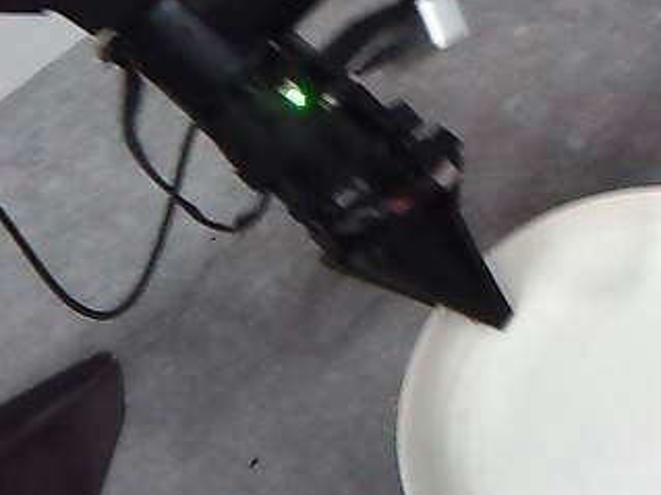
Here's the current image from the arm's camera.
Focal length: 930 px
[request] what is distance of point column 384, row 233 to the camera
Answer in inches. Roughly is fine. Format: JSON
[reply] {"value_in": 15}
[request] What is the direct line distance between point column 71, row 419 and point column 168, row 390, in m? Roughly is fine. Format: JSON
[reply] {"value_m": 0.46}
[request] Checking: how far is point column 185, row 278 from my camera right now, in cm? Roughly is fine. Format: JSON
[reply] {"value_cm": 63}
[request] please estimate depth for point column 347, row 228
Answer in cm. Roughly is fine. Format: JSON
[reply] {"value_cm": 38}
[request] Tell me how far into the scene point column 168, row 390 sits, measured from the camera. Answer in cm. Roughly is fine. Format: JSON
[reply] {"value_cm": 57}
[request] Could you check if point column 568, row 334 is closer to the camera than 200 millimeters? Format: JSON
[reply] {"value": false}
